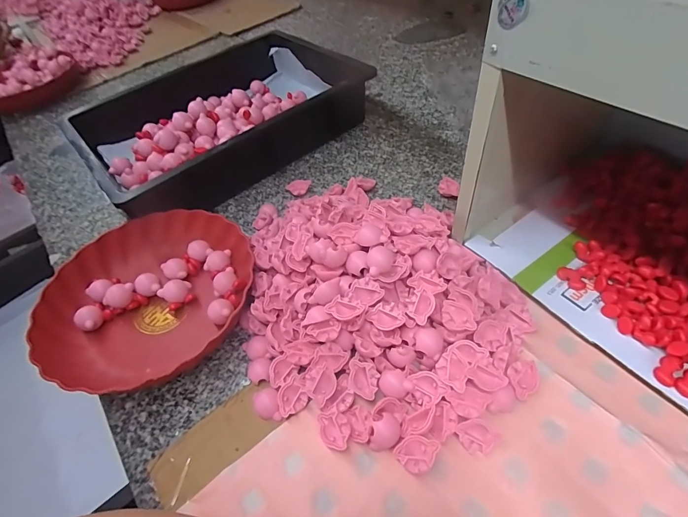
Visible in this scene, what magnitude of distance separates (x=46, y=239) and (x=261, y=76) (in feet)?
1.59

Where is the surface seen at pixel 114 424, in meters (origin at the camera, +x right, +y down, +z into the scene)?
(-0.225, 0.163, 0.370)

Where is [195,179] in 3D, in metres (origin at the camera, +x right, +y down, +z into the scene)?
(-0.198, -0.106, 0.505)

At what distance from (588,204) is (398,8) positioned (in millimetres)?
795

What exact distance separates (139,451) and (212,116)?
0.46 m

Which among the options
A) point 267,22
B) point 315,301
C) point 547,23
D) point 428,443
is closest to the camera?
point 547,23

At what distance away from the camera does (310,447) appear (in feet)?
1.10

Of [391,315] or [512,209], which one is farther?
[512,209]

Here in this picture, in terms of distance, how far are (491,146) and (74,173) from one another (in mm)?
667

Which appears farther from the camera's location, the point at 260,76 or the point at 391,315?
the point at 260,76

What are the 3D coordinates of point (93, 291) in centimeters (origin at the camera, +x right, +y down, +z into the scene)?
(-29.7, 3.9, 44.7)

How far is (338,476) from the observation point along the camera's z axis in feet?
1.05

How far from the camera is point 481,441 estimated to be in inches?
12.72

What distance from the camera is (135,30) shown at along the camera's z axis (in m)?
0.99

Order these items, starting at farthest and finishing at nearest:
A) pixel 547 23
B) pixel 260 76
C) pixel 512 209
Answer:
pixel 260 76 > pixel 512 209 > pixel 547 23

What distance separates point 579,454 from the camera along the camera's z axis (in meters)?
0.31

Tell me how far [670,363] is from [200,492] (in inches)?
16.51

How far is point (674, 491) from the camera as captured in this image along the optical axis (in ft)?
0.95

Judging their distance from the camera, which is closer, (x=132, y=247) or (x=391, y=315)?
(x=391, y=315)

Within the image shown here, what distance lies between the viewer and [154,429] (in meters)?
0.37

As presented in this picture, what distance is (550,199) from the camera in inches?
18.94

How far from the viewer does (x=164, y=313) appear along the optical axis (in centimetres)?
45.0

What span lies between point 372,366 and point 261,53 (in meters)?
0.67
